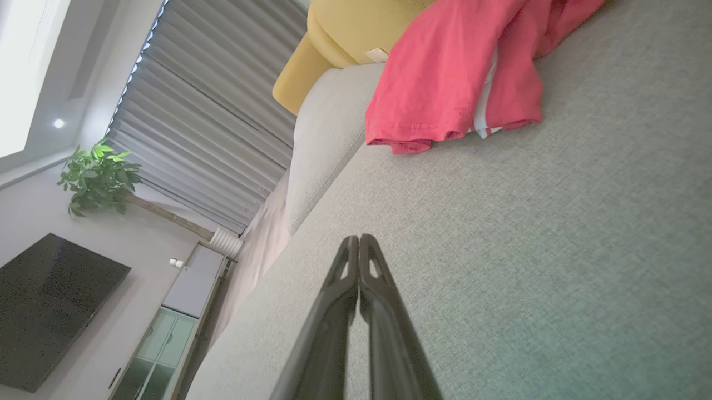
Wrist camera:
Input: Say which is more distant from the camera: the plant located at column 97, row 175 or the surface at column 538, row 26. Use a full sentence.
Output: When the plant located at column 97, row 175 and the surface at column 538, row 26 are compared by camera distance, the farther is the plant located at column 97, row 175.
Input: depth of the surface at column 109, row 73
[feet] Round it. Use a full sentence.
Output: The surface at column 109, row 73 sits 10 feet from the camera.
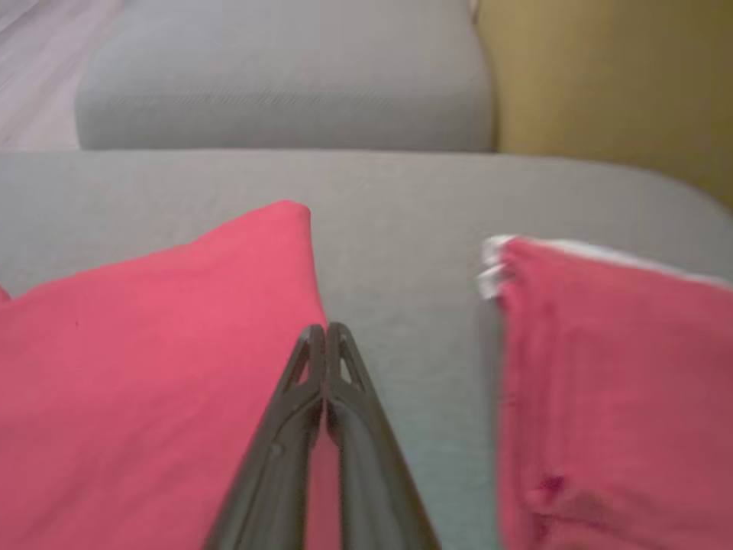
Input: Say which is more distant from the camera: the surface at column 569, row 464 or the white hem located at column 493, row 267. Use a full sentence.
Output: When the surface at column 569, row 464 and the white hem located at column 493, row 267 are compared by camera distance, the farther is the white hem located at column 493, row 267.
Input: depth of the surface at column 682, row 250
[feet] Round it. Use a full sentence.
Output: The surface at column 682, row 250 sits 1 foot from the camera.
